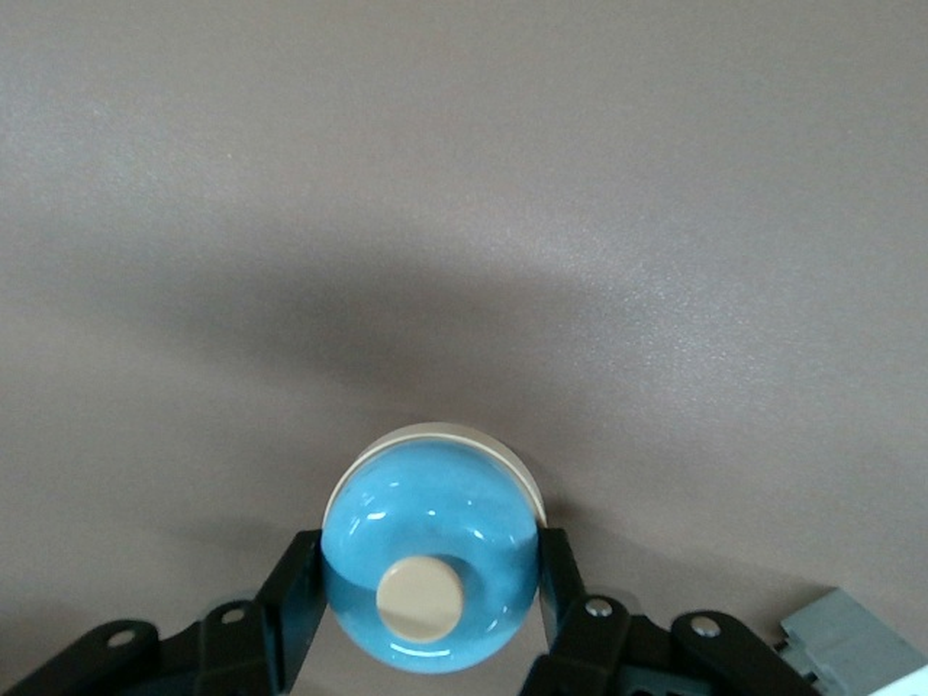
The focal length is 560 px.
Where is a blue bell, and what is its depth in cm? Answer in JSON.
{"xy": [428, 567], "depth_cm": 12.5}
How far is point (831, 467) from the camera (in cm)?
15.6
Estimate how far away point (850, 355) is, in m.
0.15
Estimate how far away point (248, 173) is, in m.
0.16
